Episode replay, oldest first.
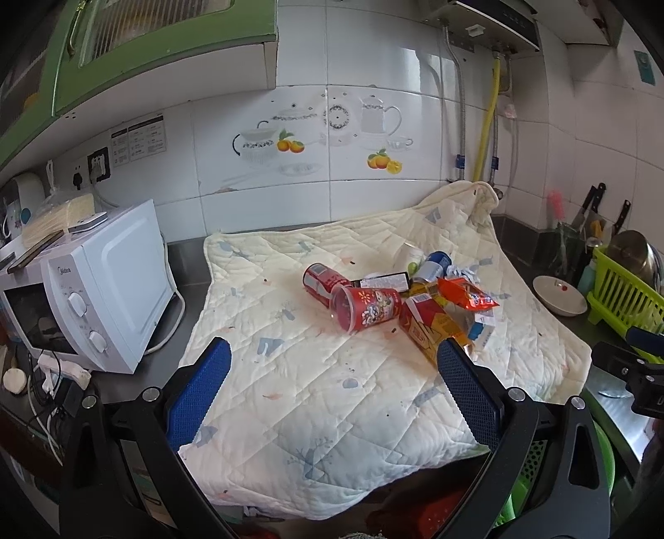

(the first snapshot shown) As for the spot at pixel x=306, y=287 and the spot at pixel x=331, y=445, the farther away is the spot at pixel x=306, y=287.
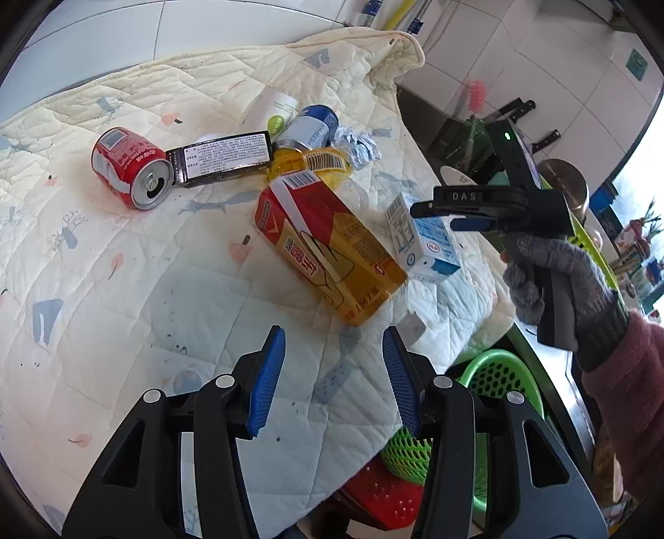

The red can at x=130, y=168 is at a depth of 164 mm.
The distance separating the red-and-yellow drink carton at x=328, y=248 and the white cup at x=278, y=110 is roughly 210 mm.
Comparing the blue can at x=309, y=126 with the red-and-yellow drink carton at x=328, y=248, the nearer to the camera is the red-and-yellow drink carton.
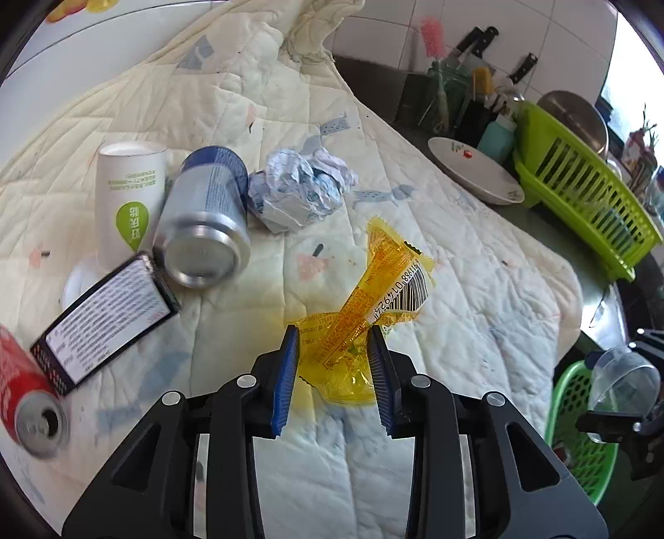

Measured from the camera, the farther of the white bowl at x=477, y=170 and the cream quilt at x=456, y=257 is the white bowl.
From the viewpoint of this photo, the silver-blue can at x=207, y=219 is 123 mm away.
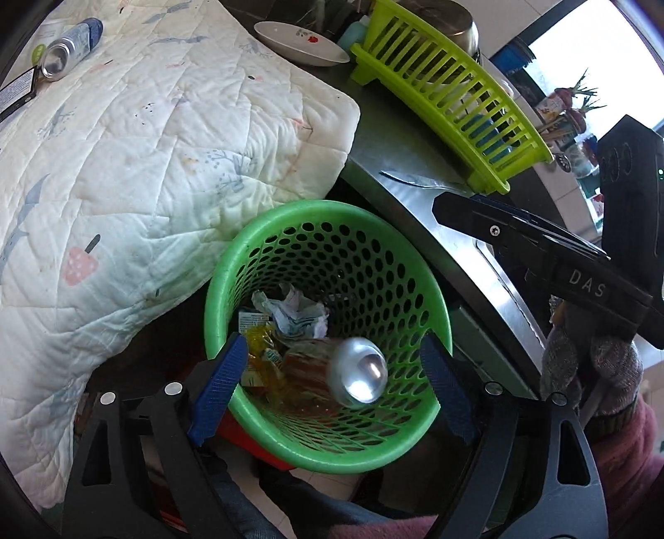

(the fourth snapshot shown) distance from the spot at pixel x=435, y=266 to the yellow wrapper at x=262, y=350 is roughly 250 mm
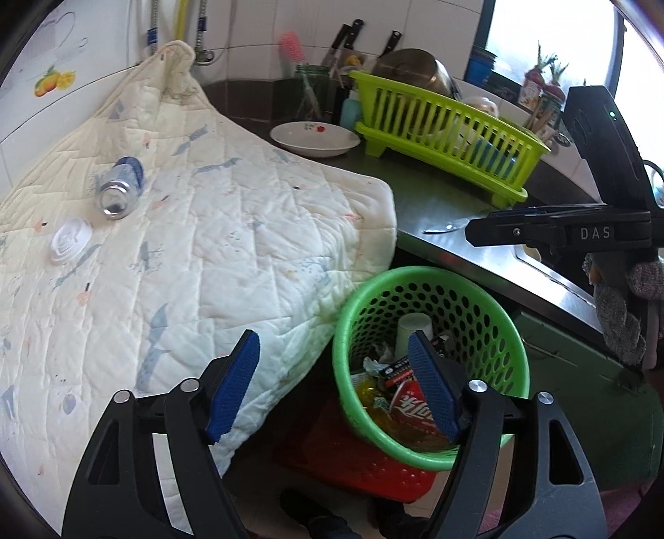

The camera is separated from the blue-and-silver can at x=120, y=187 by 247 mm.
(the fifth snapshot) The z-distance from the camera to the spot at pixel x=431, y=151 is 436 mm.
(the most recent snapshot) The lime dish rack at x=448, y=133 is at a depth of 408 mm.
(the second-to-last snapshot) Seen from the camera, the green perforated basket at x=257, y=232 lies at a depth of 208 mm.
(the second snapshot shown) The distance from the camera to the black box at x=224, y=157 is 249 mm.
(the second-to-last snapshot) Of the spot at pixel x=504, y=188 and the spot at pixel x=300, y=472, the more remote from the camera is the spot at pixel x=300, y=472.
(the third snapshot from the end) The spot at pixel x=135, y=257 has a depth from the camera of 115 mm.
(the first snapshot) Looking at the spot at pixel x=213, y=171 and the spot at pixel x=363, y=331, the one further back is the spot at pixel x=213, y=171.
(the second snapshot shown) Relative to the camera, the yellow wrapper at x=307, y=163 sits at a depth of 259 mm.
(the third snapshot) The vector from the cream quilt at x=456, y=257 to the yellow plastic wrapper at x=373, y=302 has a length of 156 mm.
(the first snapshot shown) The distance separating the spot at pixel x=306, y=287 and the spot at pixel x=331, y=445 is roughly 353 mm.
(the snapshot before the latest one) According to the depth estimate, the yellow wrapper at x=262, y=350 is 310 mm from the camera.
